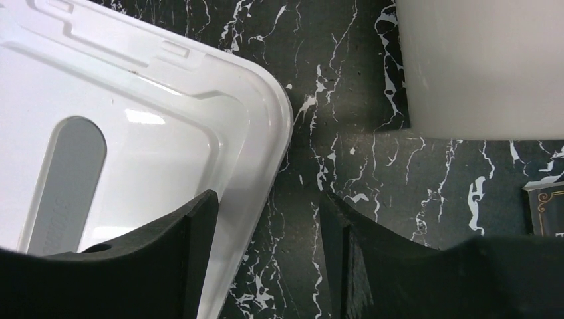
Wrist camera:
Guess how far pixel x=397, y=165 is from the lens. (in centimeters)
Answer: Roughly 28.2cm.
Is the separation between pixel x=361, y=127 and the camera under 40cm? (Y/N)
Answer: Y.
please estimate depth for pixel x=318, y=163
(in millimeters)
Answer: Roughly 295mm.
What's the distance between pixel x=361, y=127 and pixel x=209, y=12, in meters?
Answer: Roughly 0.195m.
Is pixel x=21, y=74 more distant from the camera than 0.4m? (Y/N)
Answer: N.
